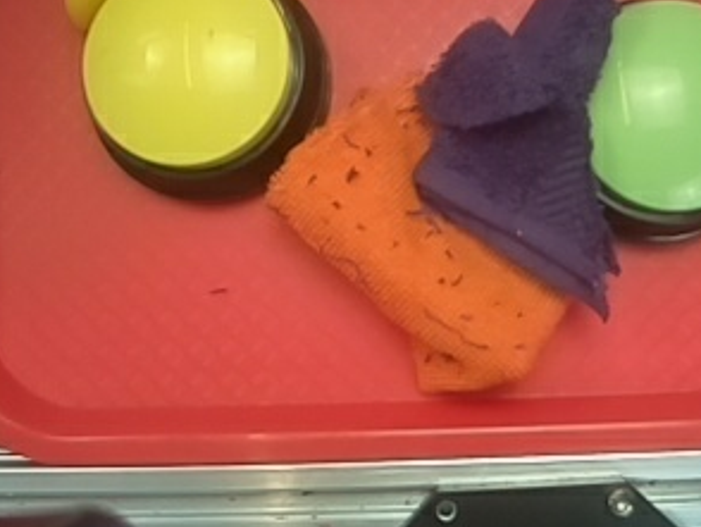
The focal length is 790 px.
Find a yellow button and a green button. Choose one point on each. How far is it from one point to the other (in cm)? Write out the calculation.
Yellow button: at (187, 46), depth: about 25.0 cm
Green button: at (685, 98), depth: about 25.1 cm
Offset across the image: about 16.1 cm
Depth offset = 25.1 - 25.0 = 0.1 cm
Total distance = sqrt(offset across the image^2 + depth offset^2) = sqrt(16.1^2 + 0.1^2) = 16.1 cm
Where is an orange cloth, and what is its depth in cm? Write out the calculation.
Pixel: (478, 315)
Edges: (327, 128), (526, 371)
Apparent size = sqrt((526 - 327)^2 + (371 - 128)^2) = 314 px
True size: about 10.0 cm
Distance = focal length * true size / apparent size = 790 * 10.0 / 314 = 25.2 cm
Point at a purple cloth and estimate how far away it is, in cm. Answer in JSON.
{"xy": [504, 172], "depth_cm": 25.3}
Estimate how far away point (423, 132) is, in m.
0.270
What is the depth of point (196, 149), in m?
0.254
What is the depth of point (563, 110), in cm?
23.8
